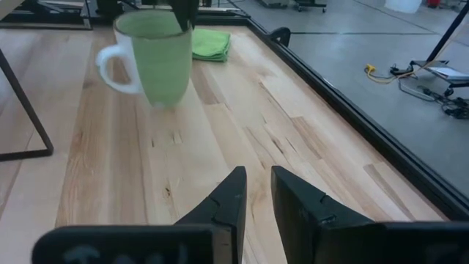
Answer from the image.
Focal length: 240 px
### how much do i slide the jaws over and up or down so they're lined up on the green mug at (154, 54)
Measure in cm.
9.8 centimeters to the left, 4.5 centimeters up

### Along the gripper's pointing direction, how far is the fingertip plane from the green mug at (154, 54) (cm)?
17.5 centimeters

